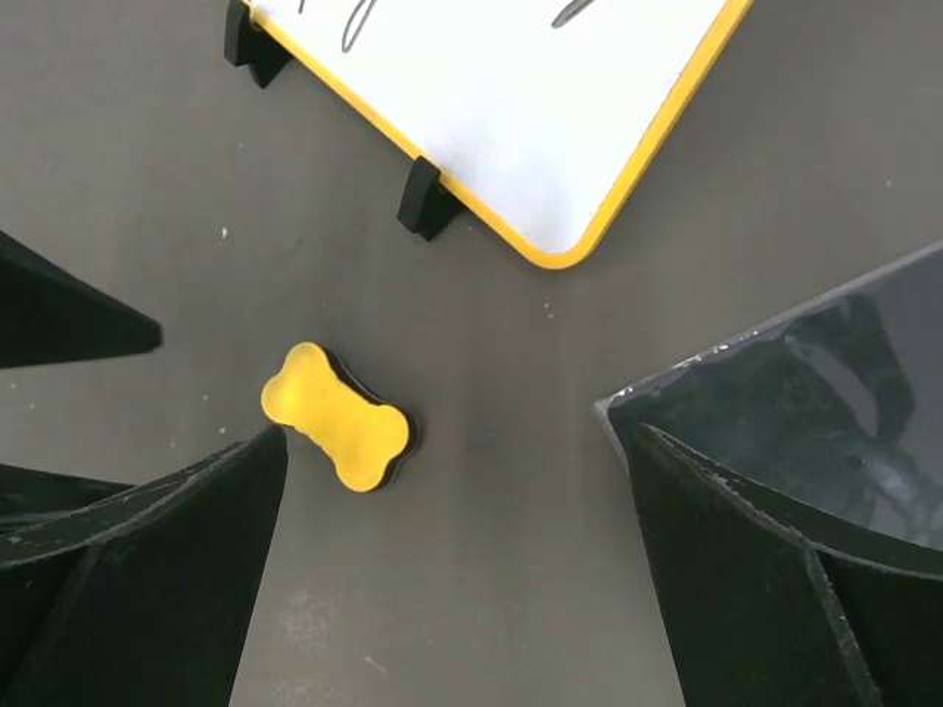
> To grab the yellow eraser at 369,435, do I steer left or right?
left
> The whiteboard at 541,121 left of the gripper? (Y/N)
N
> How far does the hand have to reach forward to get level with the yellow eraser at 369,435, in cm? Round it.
approx. 5 cm
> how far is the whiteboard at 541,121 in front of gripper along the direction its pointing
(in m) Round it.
approx. 0.12 m
